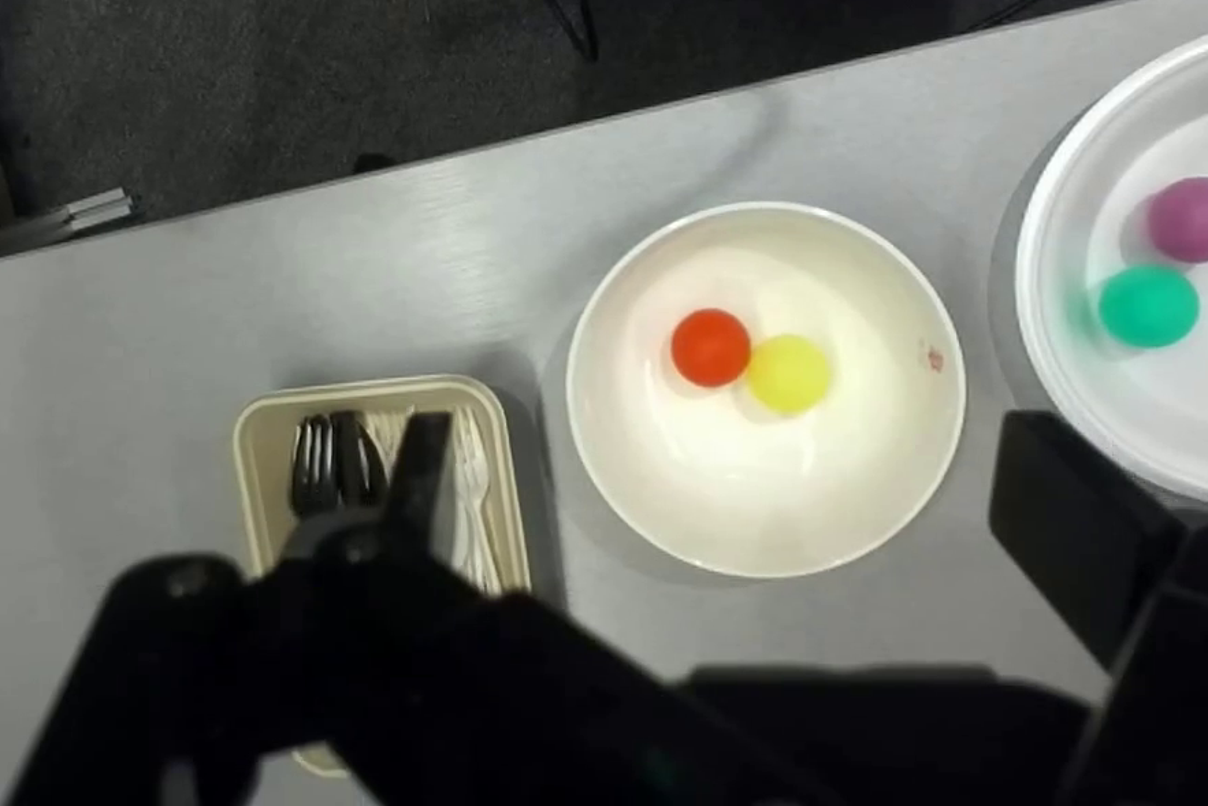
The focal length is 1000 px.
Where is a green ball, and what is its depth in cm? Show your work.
Position in the image: (1149, 305)
Endpoints: (1147, 264), (1147, 348)
Size in pixels = 348 - 264 = 84 px
Physical size: about 3.9 cm
Distance = focal length * physical size / size in pixels = 1000 * 3.9 / 84 = 46.4 cm
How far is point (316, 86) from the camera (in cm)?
138.8
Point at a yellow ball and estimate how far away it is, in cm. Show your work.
Position in the image: (794, 375)
Endpoints: (752, 355), (826, 393)
Size in pixels = sqrt((826 - 752)^2 + (393 - 355)^2) = 83 px
Physical size: about 4.0 cm
Distance = focal length * physical size / size in pixels = 1000 * 4.0 / 83 = 48.2 cm
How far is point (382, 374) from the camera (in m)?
0.57
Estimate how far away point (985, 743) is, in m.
0.09
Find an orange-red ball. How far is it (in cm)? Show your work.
Position in the image: (712, 346)
Endpoints: (671, 348), (751, 348)
Size in pixels = 751 - 671 = 80 px
Physical size: about 3.9 cm
Distance = focal length * physical size / size in pixels = 1000 * 3.9 / 80 = 48.8 cm
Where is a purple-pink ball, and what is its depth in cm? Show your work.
Position in the image: (1199, 219)
Endpoints: (1197, 177), (1197, 263)
Size in pixels = 263 - 177 = 86 px
Physical size: about 3.9 cm
Distance = focal length * physical size / size in pixels = 1000 * 3.9 / 86 = 45.3 cm
